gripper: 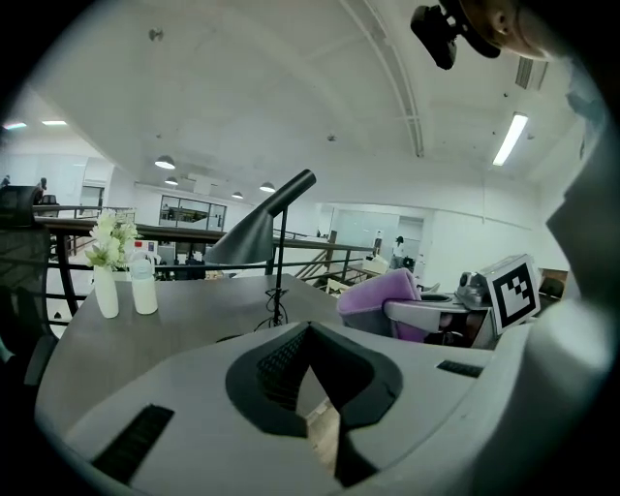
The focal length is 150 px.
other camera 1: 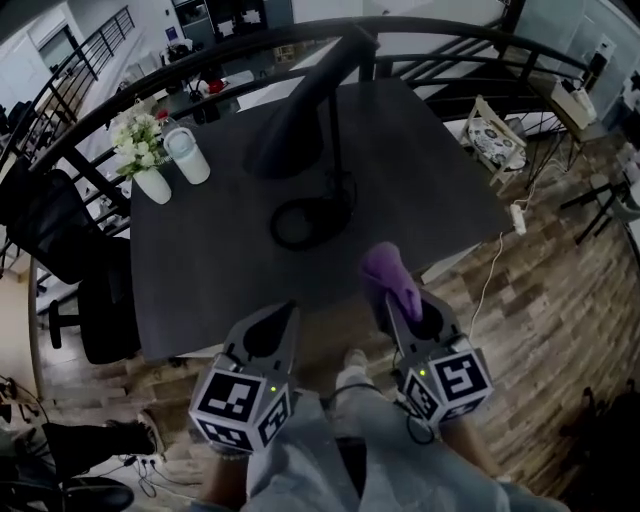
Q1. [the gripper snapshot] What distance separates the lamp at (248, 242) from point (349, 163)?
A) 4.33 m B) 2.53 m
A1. A

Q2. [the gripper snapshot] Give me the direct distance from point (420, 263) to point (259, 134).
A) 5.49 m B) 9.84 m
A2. A

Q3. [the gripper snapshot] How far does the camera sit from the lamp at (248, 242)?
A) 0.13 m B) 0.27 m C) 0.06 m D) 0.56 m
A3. B

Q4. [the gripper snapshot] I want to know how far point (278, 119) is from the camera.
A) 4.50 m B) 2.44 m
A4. B

